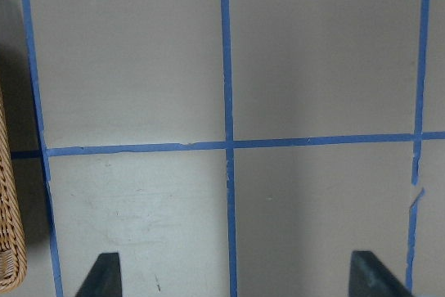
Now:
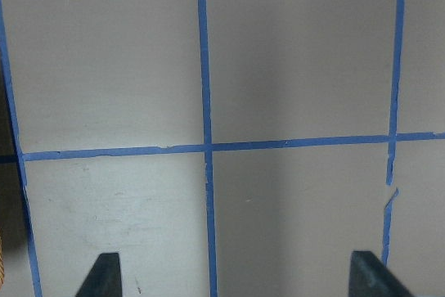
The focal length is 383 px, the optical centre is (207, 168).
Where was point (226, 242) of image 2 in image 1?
[247, 241]
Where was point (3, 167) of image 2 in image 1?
[28, 162]
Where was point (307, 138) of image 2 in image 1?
[329, 136]
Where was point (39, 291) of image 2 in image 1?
[60, 285]
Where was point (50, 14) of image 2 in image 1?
[76, 12]
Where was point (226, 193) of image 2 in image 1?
[247, 191]
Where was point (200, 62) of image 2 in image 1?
[222, 59]
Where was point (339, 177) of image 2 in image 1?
[363, 176]
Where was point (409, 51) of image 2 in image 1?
[435, 48]
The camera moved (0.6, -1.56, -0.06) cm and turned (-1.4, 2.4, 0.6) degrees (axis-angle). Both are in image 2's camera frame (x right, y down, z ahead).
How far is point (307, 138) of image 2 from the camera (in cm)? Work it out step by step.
Match in image 1: (329, 136)
Lens distortion: small
Corrected for the turn = (329, 136) rotated by (1.4, -2.4, -0.6) degrees = (311, 126)
Shift in y = 126 - 138 = -12 px
Pixels from centre = 126 - 168 = -42 px
Depth = (focal length * move down - pixels from centre * move ahead) / shift = (383 * (-1.56) - (-42) * (-0.06)) / (-12) = (-597.48 - 2.52) / (-12) = -600 / (-12) = 50.0 cm
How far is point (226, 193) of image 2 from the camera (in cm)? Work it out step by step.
Match in image 1: (247, 191)
Lens distortion: small
Corrected for the turn = (247, 191) rotated by (1.4, -2.4, -0.6) degrees = (231, 181)
Shift in y = 181 - 193 = -12 px
Pixels from centre = 181 - 168 = 13 px
Depth = (focal length * move down - pixels from centre * move ahead) / shift = (383 * (-1.56) - 13 * (-0.06)) / (-12) = (-597.48 - (-0.78)) / (-12) = -596.7 / (-12) = 49.7 cm
